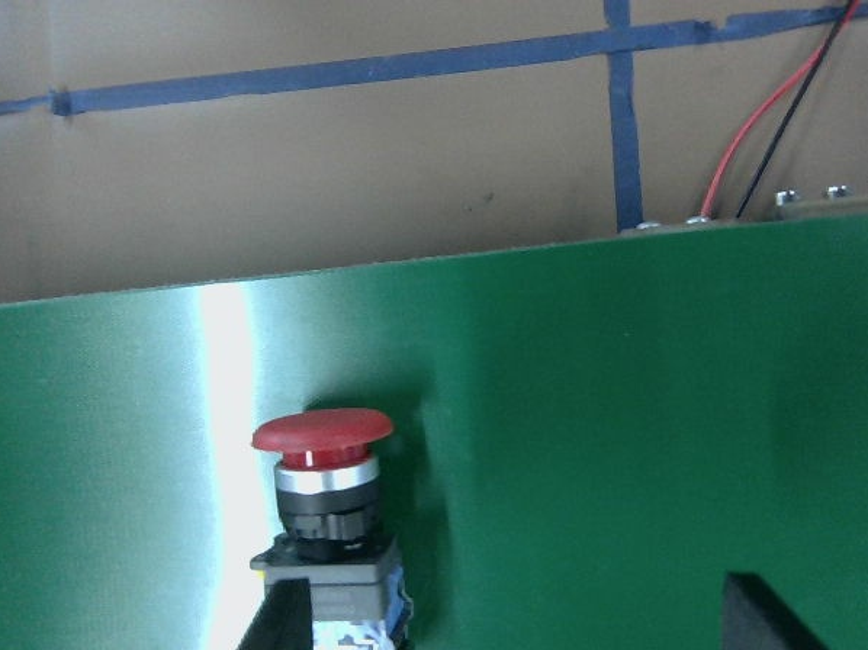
Relative to where the jaws point in the wrist view, the red button at (325, 438) is 29 millimetres up.
To line the gripper up with the red button at (325, 438), it needs to move 50 millimetres left.
In the gripper's forward direction, the gap from the tips to the red button at (325, 438) measures 32 millimetres.
